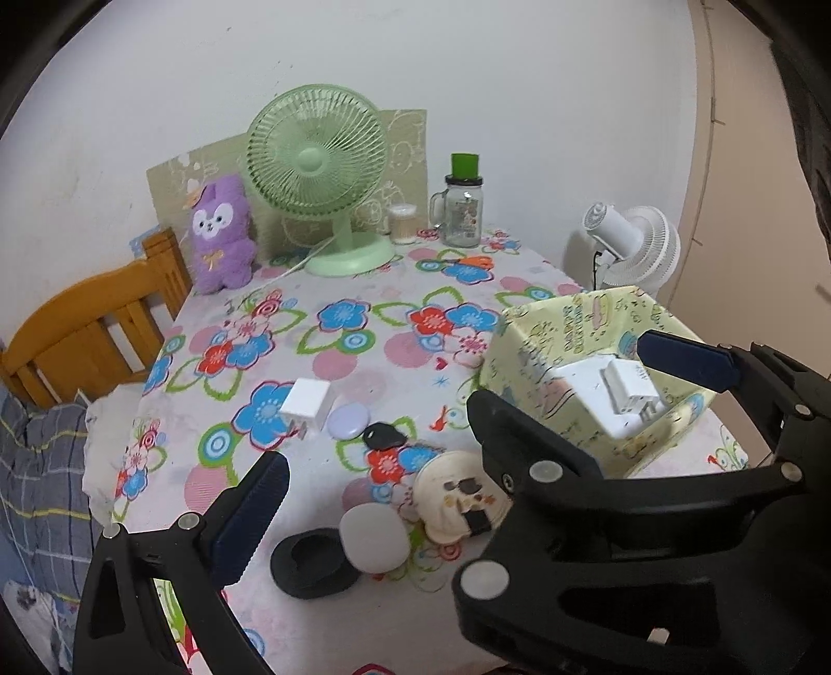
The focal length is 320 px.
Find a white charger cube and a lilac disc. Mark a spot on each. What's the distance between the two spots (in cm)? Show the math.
White charger cube: at (307, 402), depth ~ 28.3 cm
Lilac disc: at (348, 420), depth ~ 28.9 cm
Difference across the image ~ 4.2 cm
Depth difference = 28.9 - 28.3 = 0.6 cm
Total distance = sqrt(difference across the image**2 + depth difference**2) = sqrt(4.2**2 + 0.6**2) = 4.2 cm
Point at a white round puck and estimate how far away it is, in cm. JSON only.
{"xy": [371, 537], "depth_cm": 19.8}
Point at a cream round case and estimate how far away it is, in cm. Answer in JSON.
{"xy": [457, 494], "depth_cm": 23.0}
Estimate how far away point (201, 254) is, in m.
0.460
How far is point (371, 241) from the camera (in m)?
0.573
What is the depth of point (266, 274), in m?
0.545
